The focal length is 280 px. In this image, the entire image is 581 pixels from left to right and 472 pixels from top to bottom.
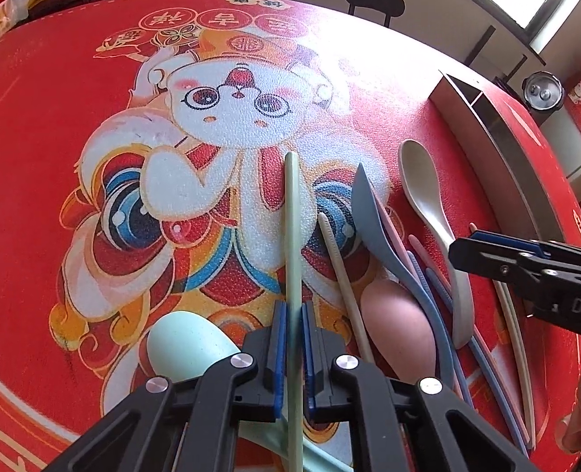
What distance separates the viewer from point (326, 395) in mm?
69

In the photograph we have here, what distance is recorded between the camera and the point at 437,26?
33.76 inches

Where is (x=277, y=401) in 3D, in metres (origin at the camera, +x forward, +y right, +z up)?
(0.068, -0.004, -0.047)

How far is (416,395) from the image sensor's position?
0.063 meters

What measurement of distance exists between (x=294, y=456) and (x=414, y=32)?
4.715 ft

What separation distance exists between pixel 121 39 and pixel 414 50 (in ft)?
1.416

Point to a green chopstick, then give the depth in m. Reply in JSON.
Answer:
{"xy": [292, 217], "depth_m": 0.151}

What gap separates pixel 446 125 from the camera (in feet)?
0.831

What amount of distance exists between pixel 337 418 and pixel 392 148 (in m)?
0.198

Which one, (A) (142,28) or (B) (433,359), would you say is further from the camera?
(A) (142,28)

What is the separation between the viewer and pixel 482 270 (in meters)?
0.120

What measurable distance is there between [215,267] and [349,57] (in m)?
0.278

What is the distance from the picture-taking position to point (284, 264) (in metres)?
0.141

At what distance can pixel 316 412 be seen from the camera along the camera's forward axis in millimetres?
65

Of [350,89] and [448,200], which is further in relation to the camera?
[350,89]

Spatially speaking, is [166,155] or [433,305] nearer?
[433,305]

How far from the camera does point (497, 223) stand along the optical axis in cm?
20.6

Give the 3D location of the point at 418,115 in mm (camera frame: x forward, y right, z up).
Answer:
(243, 133, 125)
